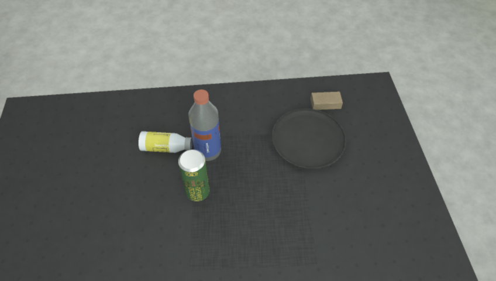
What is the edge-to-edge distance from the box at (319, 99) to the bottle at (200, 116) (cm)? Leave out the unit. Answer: 26.3
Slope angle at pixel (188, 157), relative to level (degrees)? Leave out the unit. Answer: 0
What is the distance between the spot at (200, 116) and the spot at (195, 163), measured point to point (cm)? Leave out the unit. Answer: 10.2
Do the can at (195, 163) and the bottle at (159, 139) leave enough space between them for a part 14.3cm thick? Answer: No.
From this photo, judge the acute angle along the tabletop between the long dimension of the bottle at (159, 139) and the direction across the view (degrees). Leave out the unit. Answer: 4
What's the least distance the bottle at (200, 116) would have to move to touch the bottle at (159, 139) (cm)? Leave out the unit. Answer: 0.6
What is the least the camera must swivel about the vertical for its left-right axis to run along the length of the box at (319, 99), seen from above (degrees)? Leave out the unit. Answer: 4
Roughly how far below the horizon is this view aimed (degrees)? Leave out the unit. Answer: 54
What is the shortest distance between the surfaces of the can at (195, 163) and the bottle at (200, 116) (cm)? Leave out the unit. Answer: 5.7
